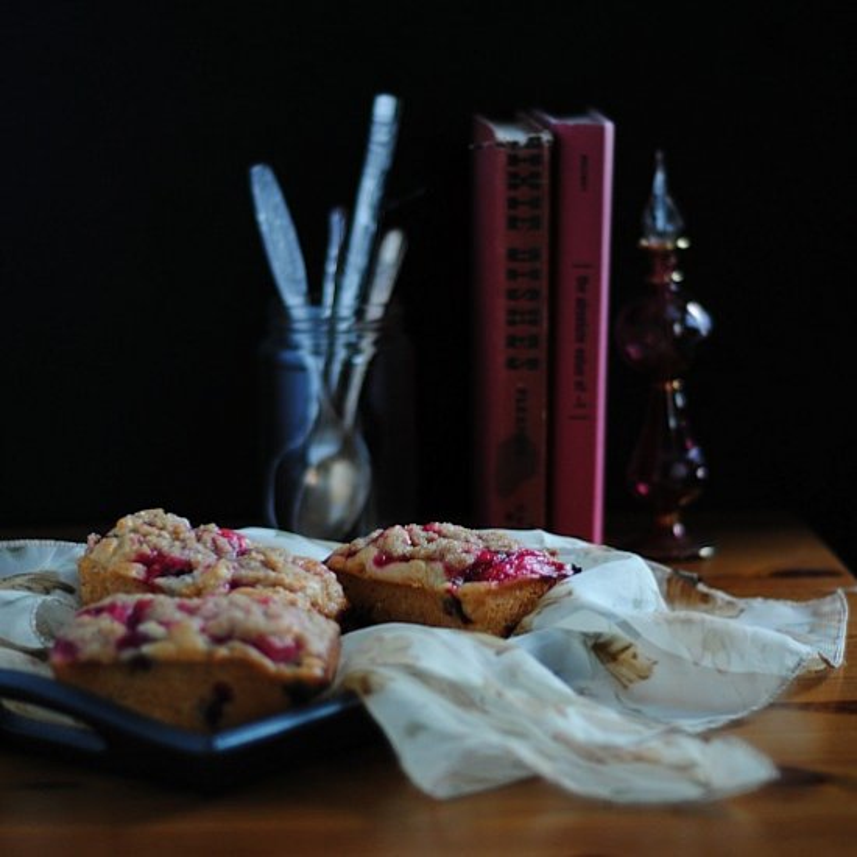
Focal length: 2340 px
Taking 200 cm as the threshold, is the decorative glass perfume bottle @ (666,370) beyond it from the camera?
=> no
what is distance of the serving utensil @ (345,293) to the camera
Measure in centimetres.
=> about 116.6 cm
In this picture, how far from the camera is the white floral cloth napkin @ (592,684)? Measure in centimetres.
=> about 94.3 cm
